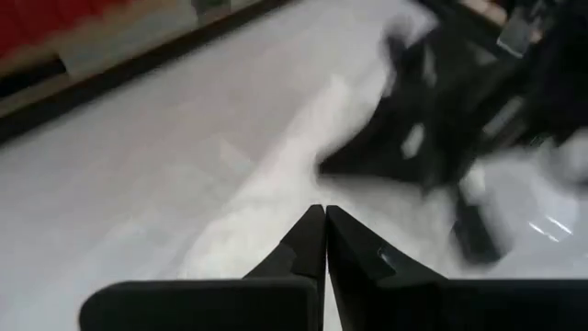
Operator: Say the depth of pixel (154,256).
[A] 23 centimetres
[B] 33 centimetres
Robot: A
Operator: Could you estimate how far pixel (336,61) is from the camera?
[A] 24 centimetres
[B] 42 centimetres
Robot: B
Operator: Estimate depth: pixel (20,66).
[A] 30 centimetres
[B] 16 centimetres
[C] 57 centimetres
[D] 109 centimetres
Robot: A
Operator: Check: pixel (144,199) nearer than 10 centimetres to camera?
[A] Yes
[B] No
Robot: B
Operator: Where along the depth axis is pixel (207,113), counting from the camera?
[A] 125 centimetres
[B] 16 centimetres
[C] 63 centimetres
[D] 32 centimetres
Robot: D
Operator: Give the depth of pixel (255,255) relative to the camera.
[A] 46 centimetres
[B] 25 centimetres
Robot: B
Operator: depth from camera for pixel (570,276)
[A] 61 centimetres
[B] 31 centimetres
Robot: B
Operator: How far is pixel (144,199) located from pixel (255,255)?
[A] 7 centimetres
[B] 4 centimetres
[C] 11 centimetres
Robot: C
